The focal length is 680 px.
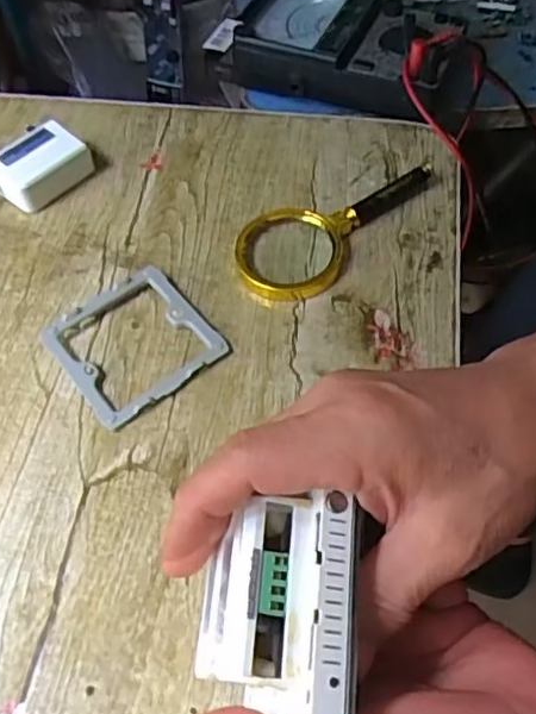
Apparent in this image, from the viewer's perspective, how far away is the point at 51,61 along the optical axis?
73.8 cm

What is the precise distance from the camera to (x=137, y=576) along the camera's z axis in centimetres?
33.6

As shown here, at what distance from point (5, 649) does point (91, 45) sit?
67.7cm

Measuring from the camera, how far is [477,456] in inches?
9.32

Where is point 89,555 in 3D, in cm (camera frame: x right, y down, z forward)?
(-8.8, 9.9, 34.2)

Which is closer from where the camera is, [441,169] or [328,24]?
[441,169]

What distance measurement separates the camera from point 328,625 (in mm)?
225

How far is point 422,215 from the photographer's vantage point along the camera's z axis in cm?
46.0

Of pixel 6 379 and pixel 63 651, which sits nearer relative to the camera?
pixel 63 651

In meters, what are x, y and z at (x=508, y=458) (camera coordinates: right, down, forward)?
(0.085, 0.036, 0.239)

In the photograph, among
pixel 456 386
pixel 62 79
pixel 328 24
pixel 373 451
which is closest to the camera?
pixel 373 451

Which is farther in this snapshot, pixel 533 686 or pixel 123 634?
pixel 123 634

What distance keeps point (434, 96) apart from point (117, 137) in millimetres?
249

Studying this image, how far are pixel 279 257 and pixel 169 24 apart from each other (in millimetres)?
514

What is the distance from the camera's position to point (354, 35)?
52.5 cm

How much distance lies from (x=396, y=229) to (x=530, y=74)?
235 mm

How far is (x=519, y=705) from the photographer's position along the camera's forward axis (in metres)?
0.24

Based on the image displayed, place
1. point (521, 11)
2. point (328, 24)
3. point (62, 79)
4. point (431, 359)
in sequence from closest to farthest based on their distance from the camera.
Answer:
point (431, 359) < point (328, 24) < point (521, 11) < point (62, 79)

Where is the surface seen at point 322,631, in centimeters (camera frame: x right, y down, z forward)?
(1.8, 8.9, 22.4)

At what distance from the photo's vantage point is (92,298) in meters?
0.43

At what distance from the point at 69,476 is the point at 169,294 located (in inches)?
4.93

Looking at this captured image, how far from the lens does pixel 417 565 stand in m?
0.24

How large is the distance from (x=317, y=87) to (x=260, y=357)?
9.85 inches
